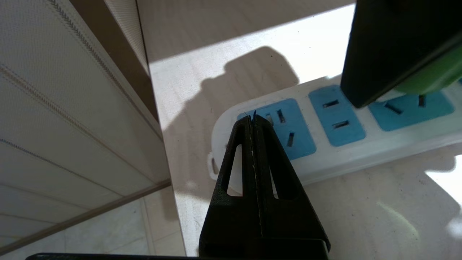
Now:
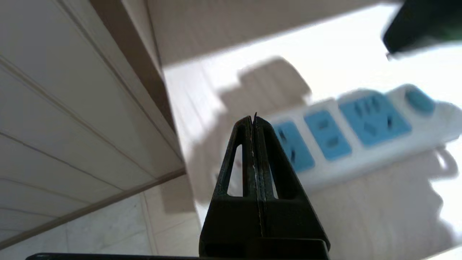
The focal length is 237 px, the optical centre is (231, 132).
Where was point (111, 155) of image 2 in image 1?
[109, 160]
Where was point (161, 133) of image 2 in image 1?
[161, 137]
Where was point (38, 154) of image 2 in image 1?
[34, 159]
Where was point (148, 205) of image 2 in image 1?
[148, 211]
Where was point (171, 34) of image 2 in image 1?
[161, 33]
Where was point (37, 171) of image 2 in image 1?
[33, 177]
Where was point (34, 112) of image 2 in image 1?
[27, 117]
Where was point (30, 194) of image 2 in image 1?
[27, 200]
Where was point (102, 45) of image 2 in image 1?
[96, 47]
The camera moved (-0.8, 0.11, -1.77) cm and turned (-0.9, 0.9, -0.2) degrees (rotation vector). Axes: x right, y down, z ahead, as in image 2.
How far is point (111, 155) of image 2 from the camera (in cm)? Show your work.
Match in image 1: (109, 160)
Lens distortion: small
With the camera's turn undone = (109, 160) rotated by (0.9, -0.9, 0.2) degrees = (104, 156)
Parallax in x = 104 - 111 = -7 px, too small to triangulate
Estimated depth ≈ 67.0 cm
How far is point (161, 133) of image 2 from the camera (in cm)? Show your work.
Match in image 1: (161, 137)
Lens distortion: small
With the camera's turn undone = (161, 137) rotated by (0.9, -0.9, 0.2) degrees = (157, 133)
Parallax in x = 157 - 161 = -4 px, too small to triangulate
Estimated depth ≈ 68.5 cm
